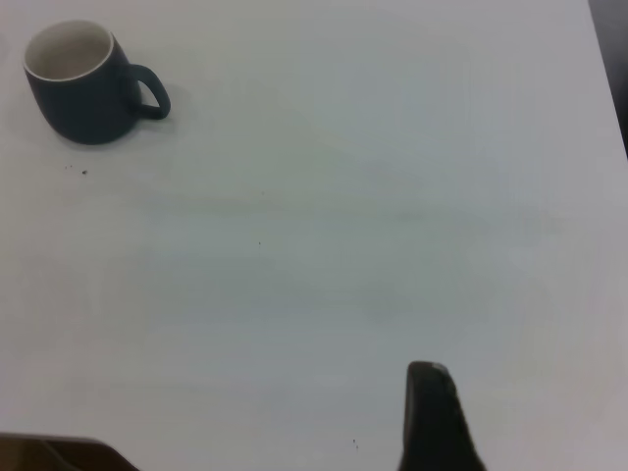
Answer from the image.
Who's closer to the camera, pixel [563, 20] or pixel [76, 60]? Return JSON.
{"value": "pixel [76, 60]"}
